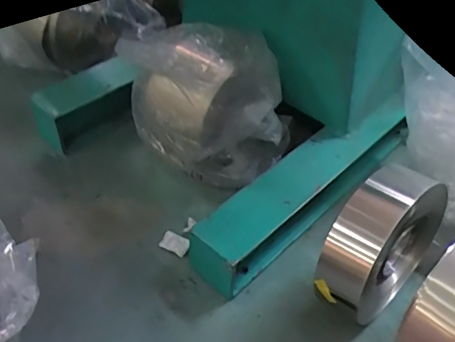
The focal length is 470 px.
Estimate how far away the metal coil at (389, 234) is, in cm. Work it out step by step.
Edge pixels: (446, 187), (357, 321)
Actual span ≈ 25.4 cm
Span in the image = √((446 − 357)² + (321 − 187)²) = 161 px
Depth = focal length × actual span ÷ span in the image = 470 × 25.4 ÷ 161 = 74.1 cm
